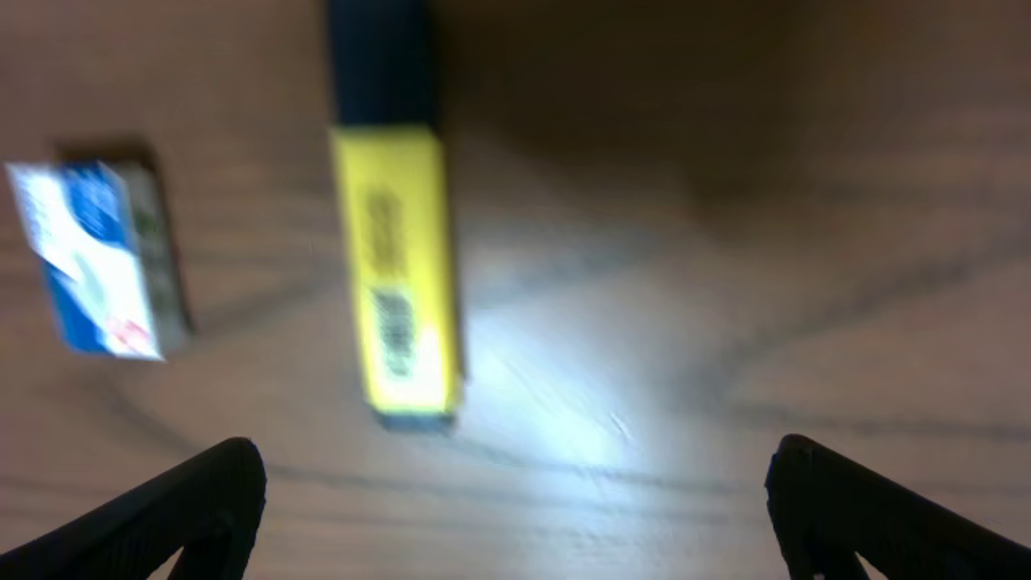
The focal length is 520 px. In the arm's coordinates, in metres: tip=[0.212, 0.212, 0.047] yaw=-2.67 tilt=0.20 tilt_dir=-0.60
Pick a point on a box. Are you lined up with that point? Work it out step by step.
Box: at (87, 202)
Where the gripper would land: (531, 354)
Error right in the image: about -0.115 m
Error up in the image: about 0.045 m
Image right, in the arm's axes = (cos(yaw), sin(yaw)) = (cos(-2.67), sin(-2.67)) = (-0.891, -0.454)
Image up, in the arm's axes = (-sin(yaw), cos(yaw)) = (0.454, -0.891)
Move = error right * image right + error up * image up = -0.115 * (-0.891, -0.454) + 0.045 * (0.454, -0.891) = (0.123, 0.012) m
New position = tip + move = (0.212, 0.212) + (0.123, 0.012) = (0.335, 0.224) m
Distance to move = sqrt(0.123^2 + 0.012^2) = 0.124 m
Lined up (within 0.02 m)? 0.124 >= 0.02, so no
